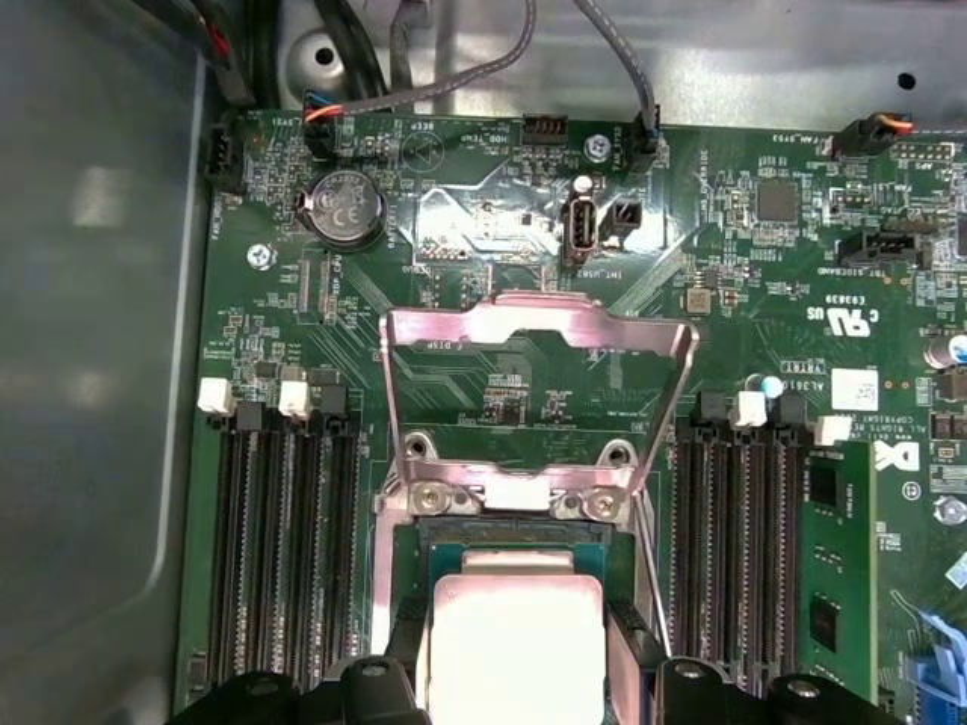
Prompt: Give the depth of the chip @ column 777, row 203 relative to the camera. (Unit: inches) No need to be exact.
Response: 7 inches, roughly.

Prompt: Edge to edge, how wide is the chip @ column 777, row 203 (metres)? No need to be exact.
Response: That'd be about 0.01 metres.

